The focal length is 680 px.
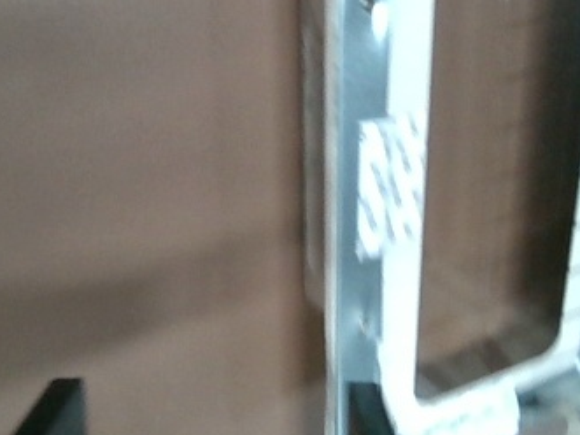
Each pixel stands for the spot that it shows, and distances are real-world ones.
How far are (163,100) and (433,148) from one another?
12.9 cm

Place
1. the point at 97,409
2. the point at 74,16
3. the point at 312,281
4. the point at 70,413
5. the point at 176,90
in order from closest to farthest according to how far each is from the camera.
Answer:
the point at 70,413 < the point at 74,16 < the point at 176,90 < the point at 97,409 < the point at 312,281

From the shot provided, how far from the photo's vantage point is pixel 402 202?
0.825 feet

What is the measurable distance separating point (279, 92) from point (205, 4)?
44 mm

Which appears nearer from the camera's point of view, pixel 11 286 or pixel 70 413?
pixel 70 413

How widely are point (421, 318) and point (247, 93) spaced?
152 millimetres

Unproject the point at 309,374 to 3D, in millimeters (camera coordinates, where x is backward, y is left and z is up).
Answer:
(-307, -8, -69)

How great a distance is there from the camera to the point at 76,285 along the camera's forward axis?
0.769 ft

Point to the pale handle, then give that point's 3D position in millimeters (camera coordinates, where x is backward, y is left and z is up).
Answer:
[309,149], at (-267, -7, 27)

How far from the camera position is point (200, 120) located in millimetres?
238

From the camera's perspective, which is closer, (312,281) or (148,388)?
(148,388)

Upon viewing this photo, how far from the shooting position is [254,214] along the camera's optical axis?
0.264 metres

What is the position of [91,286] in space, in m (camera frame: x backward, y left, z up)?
(-0.238, 0.070, -0.024)

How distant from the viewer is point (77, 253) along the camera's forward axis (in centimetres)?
23.1

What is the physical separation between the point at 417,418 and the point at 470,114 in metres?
0.135

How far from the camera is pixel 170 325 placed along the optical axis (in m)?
0.260

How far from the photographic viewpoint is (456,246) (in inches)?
12.98

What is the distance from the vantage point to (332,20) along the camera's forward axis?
0.216 meters
